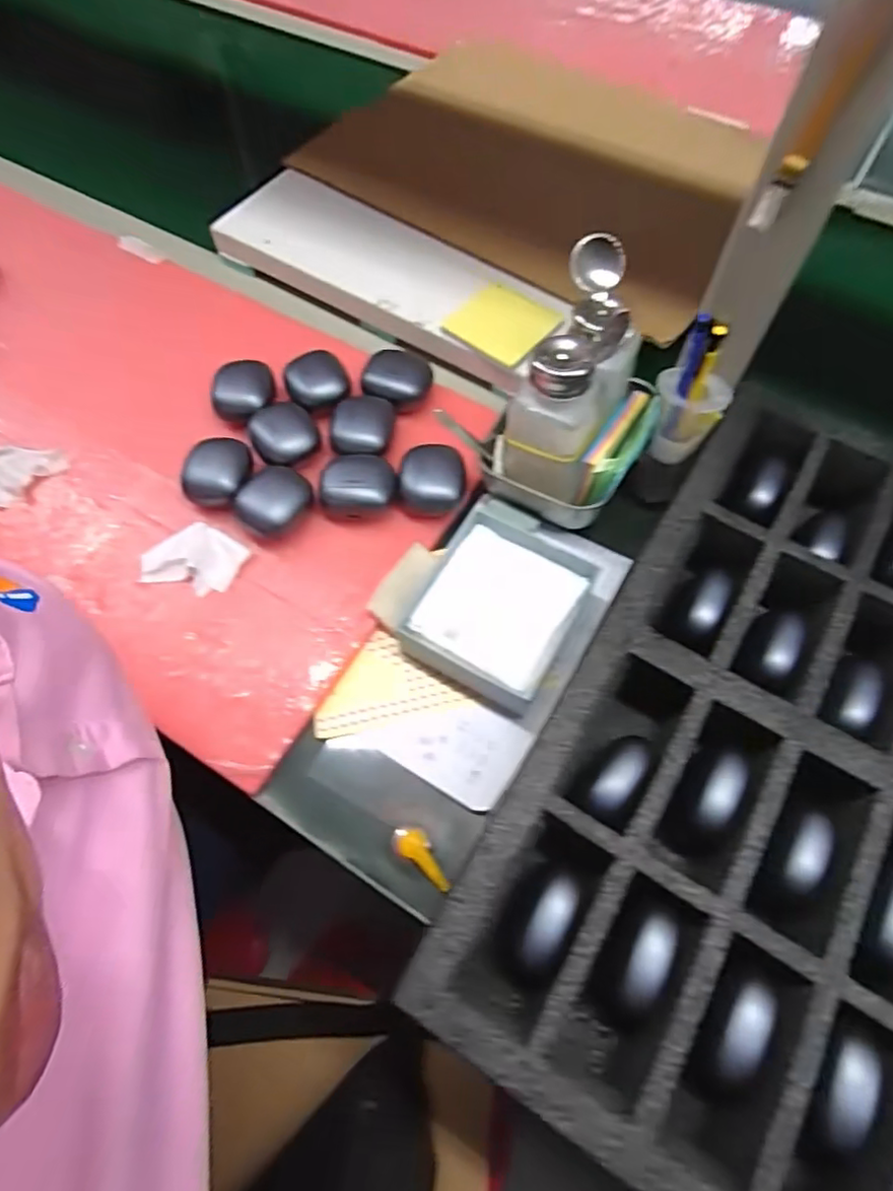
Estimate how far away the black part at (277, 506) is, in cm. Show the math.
Endpoints: (296, 471), (249, 529)
Real size ≈ 5.7 cm
Apparent size = √((296 − 249)² + (529 − 471)²) = 75 px
Focal length ≈ 630 px
Distance from the camera = focal length × real size / apparent size = 630 × 5.7 / 75 = 47.9 cm
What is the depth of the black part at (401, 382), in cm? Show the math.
Endpoints: (360, 378), (433, 378)
Real size ≈ 6.1 cm
Apparent size = 433 − 360 = 73 px
Distance from the camera = focal length × real size / apparent size = 630 × 6.1 / 73 = 52.6 cm
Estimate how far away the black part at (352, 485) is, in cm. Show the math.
Endpoints: (318, 485), (395, 485)
Real size ≈ 5.9 cm
Apparent size = 395 − 318 = 77 px
Distance from the camera = focal length × real size / apparent size = 630 × 5.9 / 77 = 48.3 cm
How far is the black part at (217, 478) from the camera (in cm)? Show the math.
Endpoints: (180, 473), (251, 472)
Real size ≈ 5.5 cm
Apparent size = √((251 − 180)² + (473 − 472)²) = 71 px
Distance from the camera = focal length × real size / apparent size = 630 × 5.5 / 71 = 48.8 cm
